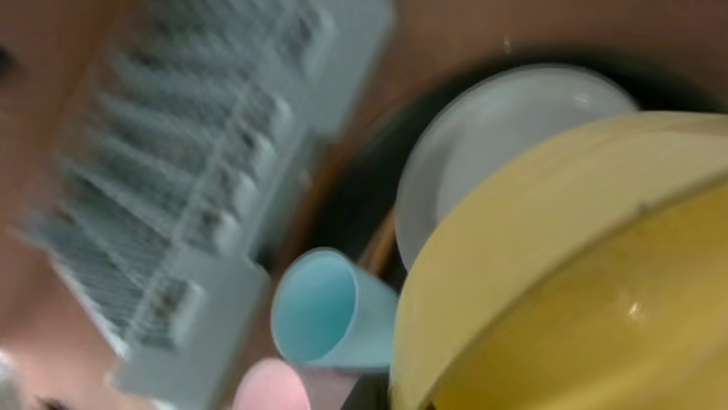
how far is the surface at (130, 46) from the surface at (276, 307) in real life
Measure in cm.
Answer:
Roughly 65.9 centimetres.
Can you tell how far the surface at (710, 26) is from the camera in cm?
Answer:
The camera is 30.7 centimetres from the surface at (710, 26).
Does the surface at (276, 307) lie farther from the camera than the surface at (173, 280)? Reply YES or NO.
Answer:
NO
